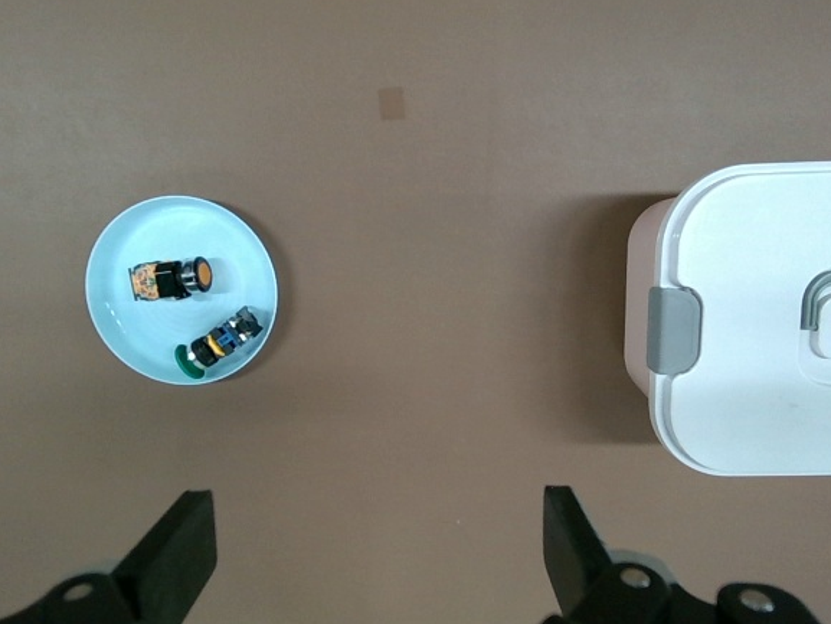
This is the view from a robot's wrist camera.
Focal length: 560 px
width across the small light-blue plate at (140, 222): 18.6 cm
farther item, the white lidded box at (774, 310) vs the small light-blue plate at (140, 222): The small light-blue plate
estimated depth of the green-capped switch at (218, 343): 52.4 cm
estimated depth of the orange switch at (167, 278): 52.0 cm
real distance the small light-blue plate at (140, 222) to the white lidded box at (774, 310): 55.4 cm
